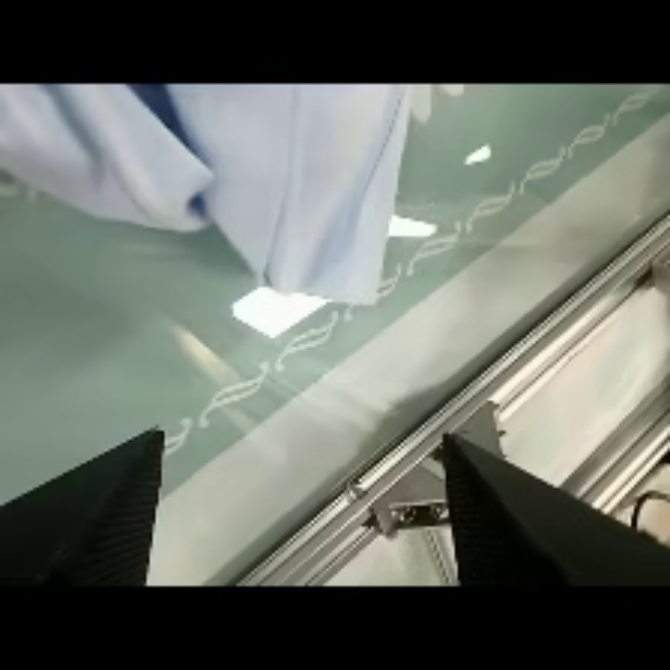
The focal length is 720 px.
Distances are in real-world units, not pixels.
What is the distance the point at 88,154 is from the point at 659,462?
42.7cm

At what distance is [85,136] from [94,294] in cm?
6.9

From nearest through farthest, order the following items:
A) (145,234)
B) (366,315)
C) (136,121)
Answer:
(136,121) < (145,234) < (366,315)

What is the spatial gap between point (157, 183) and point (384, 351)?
150 mm

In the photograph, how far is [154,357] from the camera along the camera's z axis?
0.798 feet

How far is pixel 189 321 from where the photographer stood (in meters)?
0.247

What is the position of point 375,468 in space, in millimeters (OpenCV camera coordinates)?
(28, 54, 318)

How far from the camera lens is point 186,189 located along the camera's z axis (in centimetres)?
18.4

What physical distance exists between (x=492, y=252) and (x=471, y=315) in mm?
30

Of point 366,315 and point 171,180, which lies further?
point 366,315

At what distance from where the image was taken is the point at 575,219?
1.153 feet

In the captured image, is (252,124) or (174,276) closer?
(252,124)

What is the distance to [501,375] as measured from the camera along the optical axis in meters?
0.344

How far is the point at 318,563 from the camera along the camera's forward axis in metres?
0.308

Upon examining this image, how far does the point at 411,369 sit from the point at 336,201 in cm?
9.7

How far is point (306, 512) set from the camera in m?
0.307

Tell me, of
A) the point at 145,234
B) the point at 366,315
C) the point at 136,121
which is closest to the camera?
the point at 136,121

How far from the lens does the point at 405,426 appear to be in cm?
32.7

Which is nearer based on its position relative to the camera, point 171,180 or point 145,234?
point 171,180

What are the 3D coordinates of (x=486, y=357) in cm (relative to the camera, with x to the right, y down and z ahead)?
(8.3, 0.5, 34.4)

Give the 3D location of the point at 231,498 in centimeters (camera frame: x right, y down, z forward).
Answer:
(-3.1, 5.9, 28.2)

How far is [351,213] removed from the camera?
0.260m

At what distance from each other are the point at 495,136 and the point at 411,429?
0.438ft
